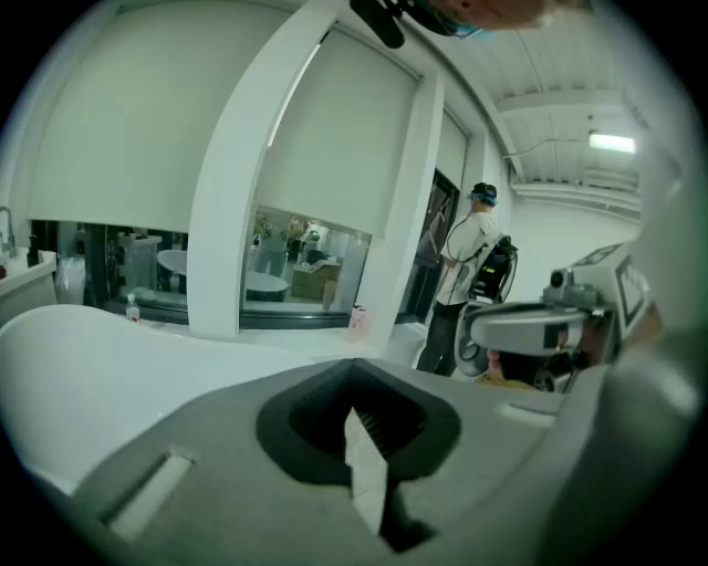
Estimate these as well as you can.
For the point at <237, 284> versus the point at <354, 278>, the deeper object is the point at <354, 278>.
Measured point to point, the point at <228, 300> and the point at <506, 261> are 143 cm apart.
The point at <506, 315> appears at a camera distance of 11 cm.
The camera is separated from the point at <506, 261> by 77 cm.
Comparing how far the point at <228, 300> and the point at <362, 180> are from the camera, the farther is the point at <362, 180>.
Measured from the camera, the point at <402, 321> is 160 cm away.
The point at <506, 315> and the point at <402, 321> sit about 158 cm from each other.
